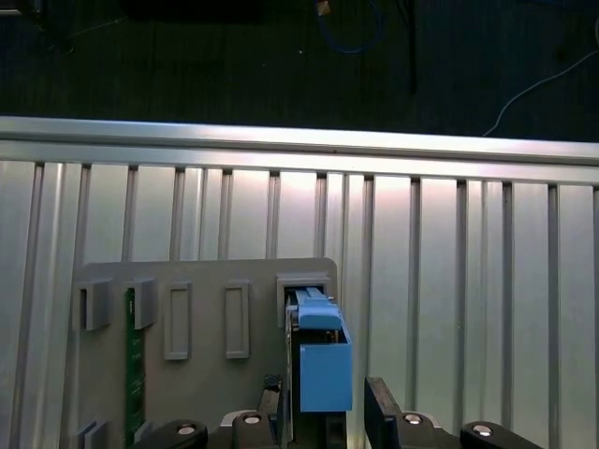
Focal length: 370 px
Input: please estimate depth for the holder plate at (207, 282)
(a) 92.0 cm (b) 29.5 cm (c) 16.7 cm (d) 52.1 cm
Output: b
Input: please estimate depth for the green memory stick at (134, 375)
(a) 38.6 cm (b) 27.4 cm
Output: b
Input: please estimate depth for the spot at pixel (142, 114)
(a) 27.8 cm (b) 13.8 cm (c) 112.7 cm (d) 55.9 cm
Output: c
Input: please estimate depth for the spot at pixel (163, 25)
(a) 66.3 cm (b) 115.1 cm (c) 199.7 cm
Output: b
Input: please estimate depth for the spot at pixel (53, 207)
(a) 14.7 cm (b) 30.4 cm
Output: b
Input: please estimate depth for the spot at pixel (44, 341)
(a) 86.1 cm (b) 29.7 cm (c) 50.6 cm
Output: b
